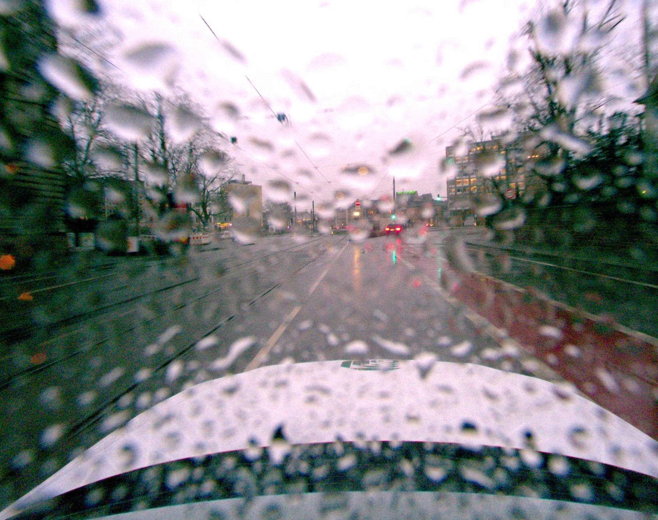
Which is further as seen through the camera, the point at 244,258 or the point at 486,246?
the point at 486,246

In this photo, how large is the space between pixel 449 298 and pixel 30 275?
15.8 metres

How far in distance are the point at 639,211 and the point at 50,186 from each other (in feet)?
104

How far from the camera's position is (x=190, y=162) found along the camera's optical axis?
2708 centimetres

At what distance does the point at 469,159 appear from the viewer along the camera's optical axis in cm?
2149

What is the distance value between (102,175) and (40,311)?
4197 centimetres

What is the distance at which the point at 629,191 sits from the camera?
1720 centimetres

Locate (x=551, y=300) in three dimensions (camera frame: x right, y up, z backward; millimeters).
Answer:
(4363, -779, -6639)

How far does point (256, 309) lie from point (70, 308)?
3.93 m

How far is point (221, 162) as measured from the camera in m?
28.8

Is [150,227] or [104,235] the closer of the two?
[104,235]

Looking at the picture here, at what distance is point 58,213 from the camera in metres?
24.0

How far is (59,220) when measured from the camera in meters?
24.1

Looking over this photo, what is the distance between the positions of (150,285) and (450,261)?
1060cm

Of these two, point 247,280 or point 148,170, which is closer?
point 247,280

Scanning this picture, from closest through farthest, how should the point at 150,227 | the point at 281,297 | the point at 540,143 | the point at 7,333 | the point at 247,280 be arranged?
1. the point at 7,333
2. the point at 281,297
3. the point at 247,280
4. the point at 540,143
5. the point at 150,227

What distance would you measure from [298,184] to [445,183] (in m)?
11.9

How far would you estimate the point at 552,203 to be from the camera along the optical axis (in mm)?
21084

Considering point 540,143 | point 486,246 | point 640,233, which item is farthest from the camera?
point 540,143

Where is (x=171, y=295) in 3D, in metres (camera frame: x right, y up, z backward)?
(-3.59, -0.77, -8.83)

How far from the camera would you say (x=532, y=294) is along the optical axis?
287 inches

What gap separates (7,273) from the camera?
47.8ft

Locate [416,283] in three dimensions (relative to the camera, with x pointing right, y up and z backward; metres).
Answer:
(2.37, -0.59, -9.36)
